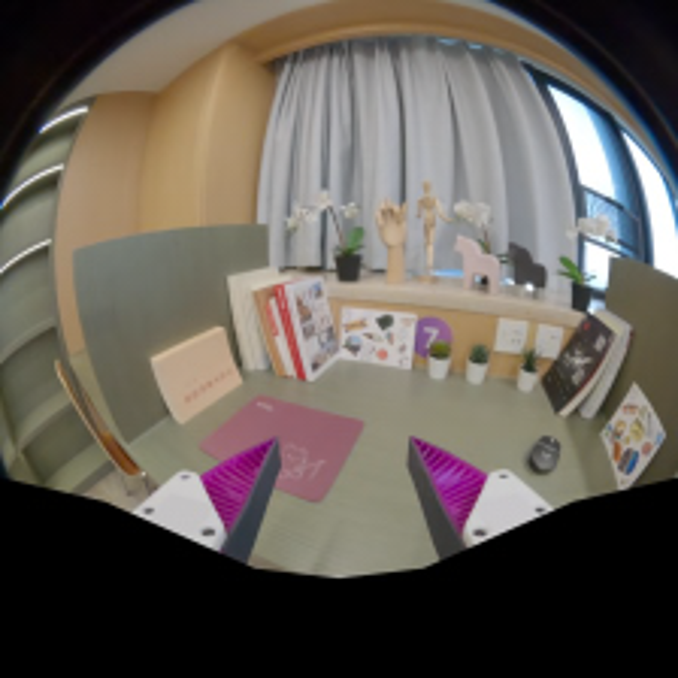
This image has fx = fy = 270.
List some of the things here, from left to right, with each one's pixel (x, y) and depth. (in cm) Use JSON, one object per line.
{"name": "book", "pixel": [252, 352], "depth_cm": 69.6}
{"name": "book", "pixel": [264, 292], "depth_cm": 63.4}
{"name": "book", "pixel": [313, 340], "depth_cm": 66.7}
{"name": "white orchid plant", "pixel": [352, 240], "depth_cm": 77.0}
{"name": "book", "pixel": [367, 334], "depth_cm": 73.6}
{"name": "wooden mannequin figure", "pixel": [391, 219], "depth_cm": 67.2}
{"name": "wooden mannequin figure", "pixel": [428, 204], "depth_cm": 70.8}
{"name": "small potted plant", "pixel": [440, 352], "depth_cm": 63.9}
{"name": "white orchid plant", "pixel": [473, 213], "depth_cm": 65.2}
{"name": "pink horse figurine", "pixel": [476, 261], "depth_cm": 64.1}
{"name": "small potted plant", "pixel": [476, 364], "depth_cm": 59.3}
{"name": "small potted plant", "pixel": [528, 373], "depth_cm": 53.2}
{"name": "black computer mouse", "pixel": [543, 455], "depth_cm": 31.9}

